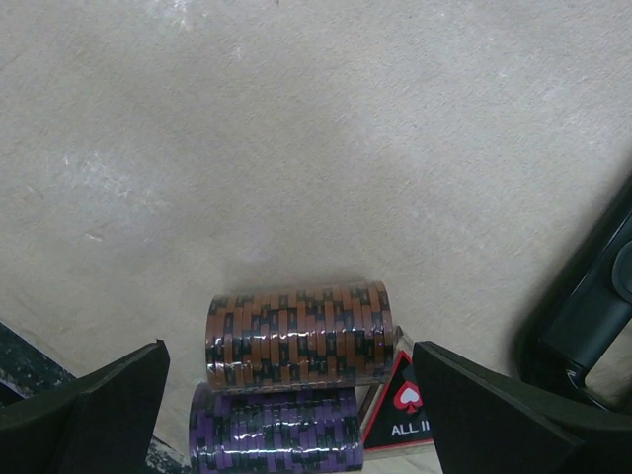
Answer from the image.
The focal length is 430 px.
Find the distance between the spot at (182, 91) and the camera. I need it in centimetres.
Its depth is about 17 cm.
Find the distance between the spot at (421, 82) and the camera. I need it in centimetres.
Its depth is about 17 cm.
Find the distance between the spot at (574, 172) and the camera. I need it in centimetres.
Its depth is about 18 cm.
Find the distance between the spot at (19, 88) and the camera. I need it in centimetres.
Its depth is about 17 cm.
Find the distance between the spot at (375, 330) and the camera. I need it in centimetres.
Its depth is about 15 cm.
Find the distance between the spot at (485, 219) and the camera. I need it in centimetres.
Its depth is about 18 cm.
